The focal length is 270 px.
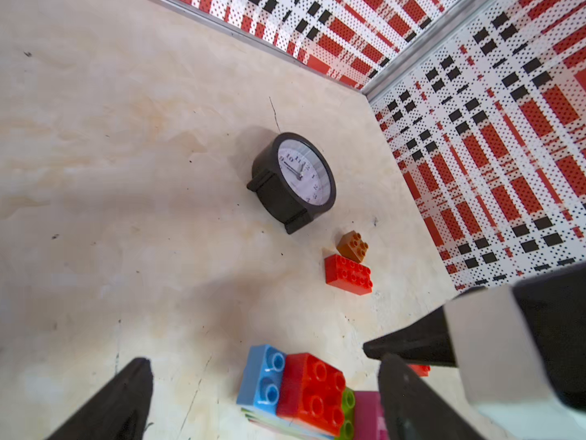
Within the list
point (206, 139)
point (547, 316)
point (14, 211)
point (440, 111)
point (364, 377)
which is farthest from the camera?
point (440, 111)

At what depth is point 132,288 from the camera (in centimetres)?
19.5

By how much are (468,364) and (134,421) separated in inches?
4.03

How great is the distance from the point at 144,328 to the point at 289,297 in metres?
0.148

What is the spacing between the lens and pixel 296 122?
443mm

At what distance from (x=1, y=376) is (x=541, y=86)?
2.659 feet

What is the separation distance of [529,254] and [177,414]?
0.669 metres

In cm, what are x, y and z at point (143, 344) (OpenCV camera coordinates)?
(-10.8, 8.3, 18.8)

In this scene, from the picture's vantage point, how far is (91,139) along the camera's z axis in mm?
215

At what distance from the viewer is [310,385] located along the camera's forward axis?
162 millimetres

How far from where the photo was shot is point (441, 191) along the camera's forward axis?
0.681 meters

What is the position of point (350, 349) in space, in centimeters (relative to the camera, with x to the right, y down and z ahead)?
(6.3, 13.9, 32.9)

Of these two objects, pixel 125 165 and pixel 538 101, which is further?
pixel 538 101

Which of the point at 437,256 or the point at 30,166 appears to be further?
the point at 437,256

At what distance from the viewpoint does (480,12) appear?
0.610m

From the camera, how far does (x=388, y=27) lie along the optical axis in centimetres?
61.0

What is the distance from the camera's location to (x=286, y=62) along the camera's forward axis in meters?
0.500

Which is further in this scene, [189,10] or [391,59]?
[391,59]

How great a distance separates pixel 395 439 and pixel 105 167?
0.814 ft

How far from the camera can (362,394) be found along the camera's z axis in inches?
7.89

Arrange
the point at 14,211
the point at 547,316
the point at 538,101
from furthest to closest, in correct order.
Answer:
the point at 538,101 > the point at 14,211 > the point at 547,316

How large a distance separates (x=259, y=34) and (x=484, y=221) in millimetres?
580

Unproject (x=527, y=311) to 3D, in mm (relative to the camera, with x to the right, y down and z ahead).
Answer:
(64, 24, 84)
